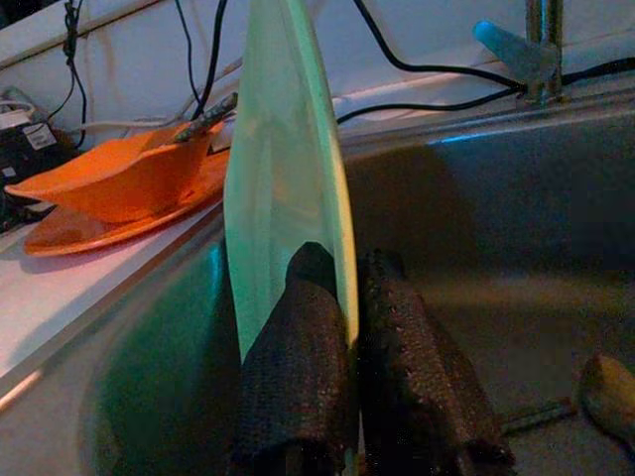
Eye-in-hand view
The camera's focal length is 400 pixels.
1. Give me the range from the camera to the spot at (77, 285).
27.9 cm
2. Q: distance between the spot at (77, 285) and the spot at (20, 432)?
14.1 cm
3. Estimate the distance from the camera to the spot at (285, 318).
6.8 cm
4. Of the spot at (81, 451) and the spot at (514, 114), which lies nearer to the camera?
the spot at (81, 451)
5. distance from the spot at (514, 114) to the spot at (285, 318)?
35.4 cm
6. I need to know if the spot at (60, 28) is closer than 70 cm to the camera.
yes
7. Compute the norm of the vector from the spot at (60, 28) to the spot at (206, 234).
44.1 cm
